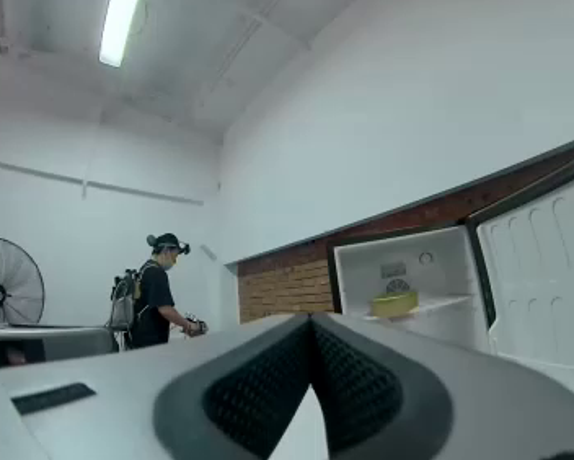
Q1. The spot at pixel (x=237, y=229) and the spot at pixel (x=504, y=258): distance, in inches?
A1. About 87.8 inches.

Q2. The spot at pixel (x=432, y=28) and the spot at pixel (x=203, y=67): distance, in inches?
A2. About 81.4 inches.

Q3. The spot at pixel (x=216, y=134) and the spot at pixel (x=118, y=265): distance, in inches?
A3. About 77.1 inches.

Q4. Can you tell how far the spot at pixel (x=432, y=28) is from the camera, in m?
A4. About 0.920 metres.

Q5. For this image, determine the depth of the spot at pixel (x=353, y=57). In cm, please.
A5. About 137.9 centimetres.

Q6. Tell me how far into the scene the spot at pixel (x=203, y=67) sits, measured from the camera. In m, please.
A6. About 2.072 metres.

